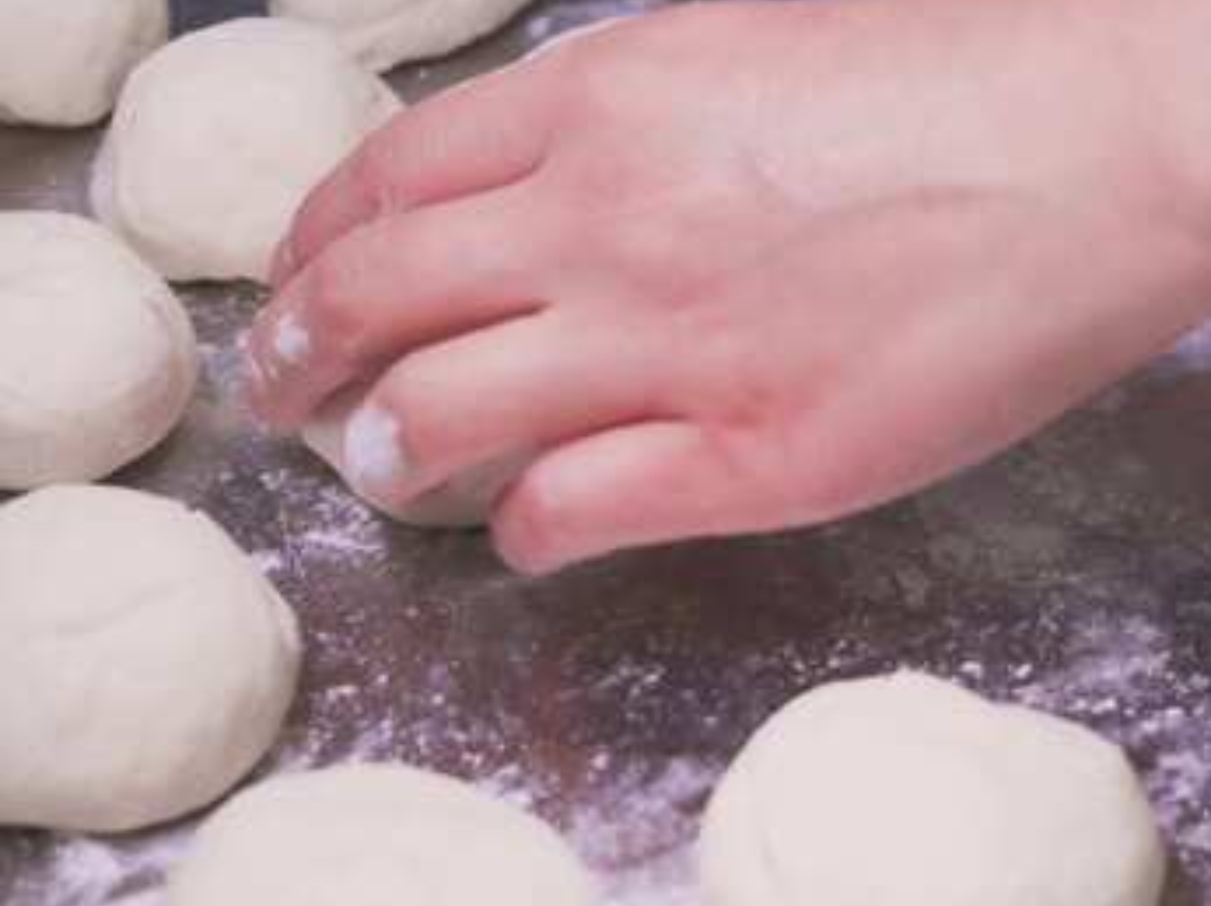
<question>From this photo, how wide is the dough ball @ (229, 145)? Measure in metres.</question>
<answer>0.048</answer>
